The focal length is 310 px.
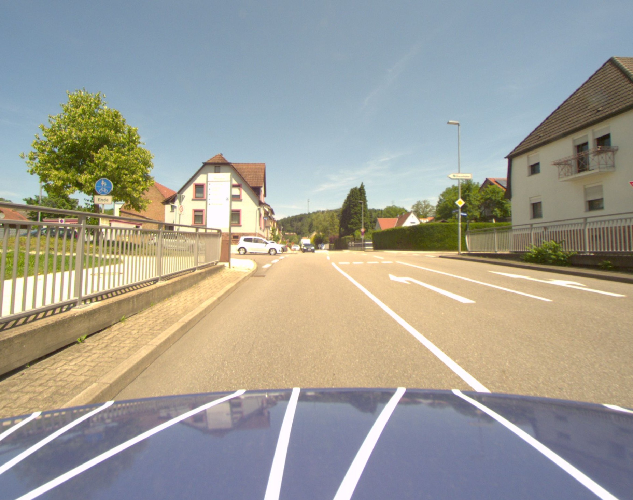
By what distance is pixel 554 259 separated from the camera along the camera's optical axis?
12149mm

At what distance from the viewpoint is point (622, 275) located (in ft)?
33.1

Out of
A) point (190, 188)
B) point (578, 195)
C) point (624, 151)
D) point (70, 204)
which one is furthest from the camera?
point (70, 204)

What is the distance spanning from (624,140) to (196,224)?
1283 inches

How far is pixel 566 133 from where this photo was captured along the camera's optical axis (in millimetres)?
17984

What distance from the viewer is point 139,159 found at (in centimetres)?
1609

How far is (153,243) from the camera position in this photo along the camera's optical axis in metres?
6.18

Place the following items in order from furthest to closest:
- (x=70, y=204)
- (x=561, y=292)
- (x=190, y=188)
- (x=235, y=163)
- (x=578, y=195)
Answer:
1. (x=70, y=204)
2. (x=235, y=163)
3. (x=190, y=188)
4. (x=578, y=195)
5. (x=561, y=292)

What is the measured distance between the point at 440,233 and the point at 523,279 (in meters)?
23.1

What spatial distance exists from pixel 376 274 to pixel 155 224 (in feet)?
130

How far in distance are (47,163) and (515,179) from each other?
91.9ft

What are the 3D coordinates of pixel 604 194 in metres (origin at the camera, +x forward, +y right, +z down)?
(16.45, 14.30, -2.85)

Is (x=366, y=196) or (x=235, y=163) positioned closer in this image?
(x=235, y=163)

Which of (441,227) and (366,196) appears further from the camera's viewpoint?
(366,196)

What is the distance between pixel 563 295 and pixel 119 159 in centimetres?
1705

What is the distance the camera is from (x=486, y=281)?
10.2m

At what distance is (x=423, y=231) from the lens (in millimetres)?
33693

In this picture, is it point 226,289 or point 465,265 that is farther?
point 465,265

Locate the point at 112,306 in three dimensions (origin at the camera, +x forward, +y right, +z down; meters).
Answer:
(4.87, -3.33, 0.92)

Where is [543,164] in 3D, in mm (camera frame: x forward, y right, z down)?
(20018, 13923, -5351)

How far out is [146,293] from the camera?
6.06m

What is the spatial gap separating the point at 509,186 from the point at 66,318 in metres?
25.7

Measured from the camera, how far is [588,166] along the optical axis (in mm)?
18747
